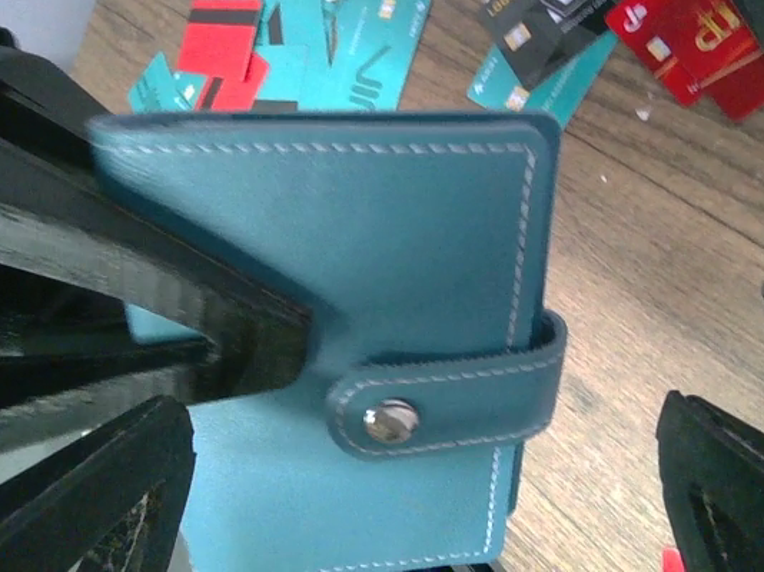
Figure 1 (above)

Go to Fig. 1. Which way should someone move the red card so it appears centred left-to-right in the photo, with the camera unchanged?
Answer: right
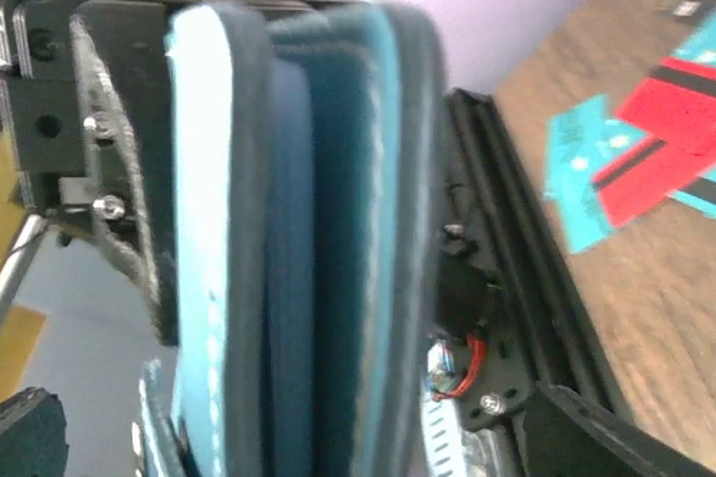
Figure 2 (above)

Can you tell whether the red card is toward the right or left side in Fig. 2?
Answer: right
